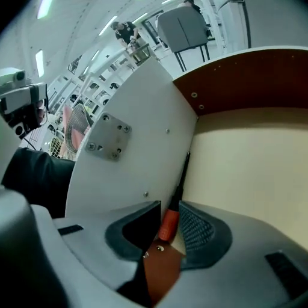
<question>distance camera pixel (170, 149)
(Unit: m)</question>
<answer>About 0.141 m.</answer>
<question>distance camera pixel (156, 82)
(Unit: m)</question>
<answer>About 0.121 m.</answer>
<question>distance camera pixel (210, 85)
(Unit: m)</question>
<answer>About 0.112 m.</answer>
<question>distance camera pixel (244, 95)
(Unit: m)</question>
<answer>About 0.091 m.</answer>
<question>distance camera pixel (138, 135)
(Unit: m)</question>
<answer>About 0.112 m.</answer>
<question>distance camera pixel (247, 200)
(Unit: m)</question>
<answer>About 0.070 m.</answer>
